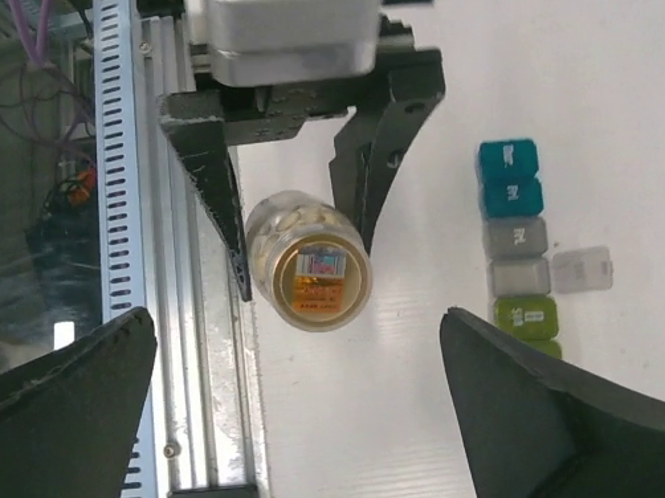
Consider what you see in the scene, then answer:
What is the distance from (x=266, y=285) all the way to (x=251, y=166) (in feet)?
0.800

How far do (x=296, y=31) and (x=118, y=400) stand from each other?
9.4cm

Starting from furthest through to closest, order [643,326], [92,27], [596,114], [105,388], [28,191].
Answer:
[92,27] > [28,191] > [596,114] > [643,326] > [105,388]

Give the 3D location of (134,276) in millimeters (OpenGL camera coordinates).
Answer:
(-164, -23, -417)

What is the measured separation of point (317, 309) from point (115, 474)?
0.304 feet

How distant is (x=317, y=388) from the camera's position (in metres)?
0.382

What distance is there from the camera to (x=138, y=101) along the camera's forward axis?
45.0 cm

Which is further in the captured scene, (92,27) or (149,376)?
(92,27)

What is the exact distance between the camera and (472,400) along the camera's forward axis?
12.4 centimetres

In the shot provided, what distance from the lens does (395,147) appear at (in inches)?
8.27

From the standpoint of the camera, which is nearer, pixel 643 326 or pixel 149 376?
pixel 149 376

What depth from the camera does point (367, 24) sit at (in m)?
0.122

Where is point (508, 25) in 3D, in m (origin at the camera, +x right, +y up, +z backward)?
(0.141, 0.180, -0.425)

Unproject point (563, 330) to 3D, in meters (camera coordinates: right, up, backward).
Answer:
(0.164, -0.058, -0.373)

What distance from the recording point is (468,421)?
12.6 cm

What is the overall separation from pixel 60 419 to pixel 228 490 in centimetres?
32.6

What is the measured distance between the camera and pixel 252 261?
0.226 meters

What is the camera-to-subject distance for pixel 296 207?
227 millimetres

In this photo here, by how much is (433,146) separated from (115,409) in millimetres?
345

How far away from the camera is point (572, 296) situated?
37.7cm

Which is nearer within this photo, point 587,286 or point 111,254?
point 587,286

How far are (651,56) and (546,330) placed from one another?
0.764 ft

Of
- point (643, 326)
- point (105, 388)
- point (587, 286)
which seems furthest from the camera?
point (643, 326)
